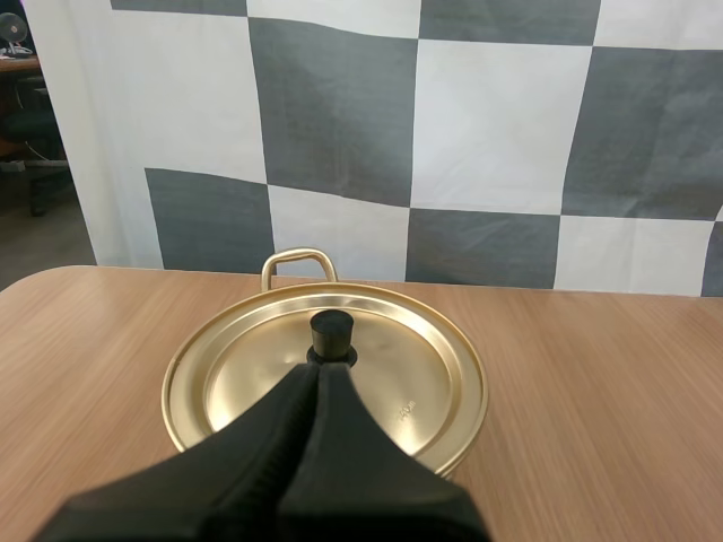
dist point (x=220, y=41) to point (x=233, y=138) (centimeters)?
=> 9.2 centimeters
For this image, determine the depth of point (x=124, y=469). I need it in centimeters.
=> 26.1 centimeters
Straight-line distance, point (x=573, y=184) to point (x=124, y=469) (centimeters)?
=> 44.6 centimeters
